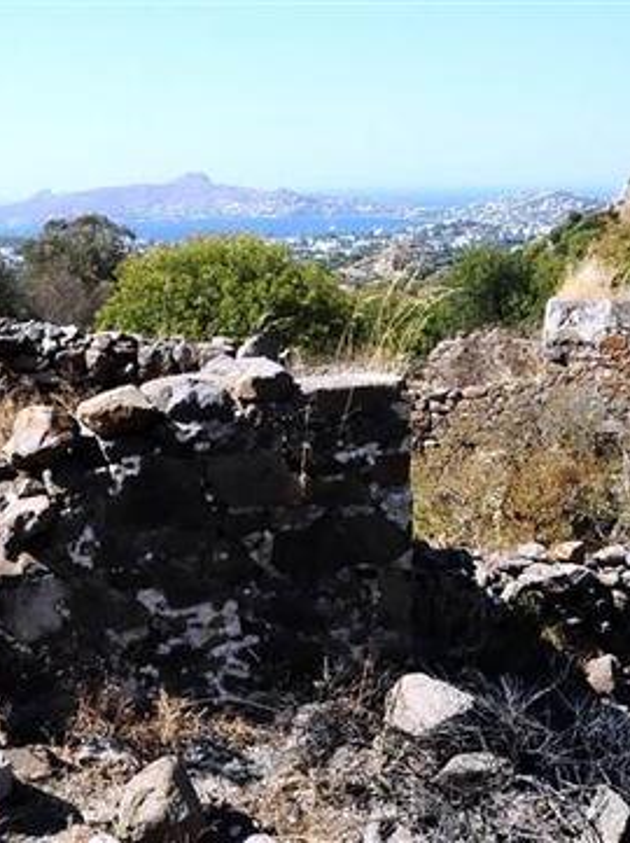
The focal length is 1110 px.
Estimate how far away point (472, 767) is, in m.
3.338
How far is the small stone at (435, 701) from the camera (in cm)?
350.8
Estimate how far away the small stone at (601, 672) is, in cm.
497.7
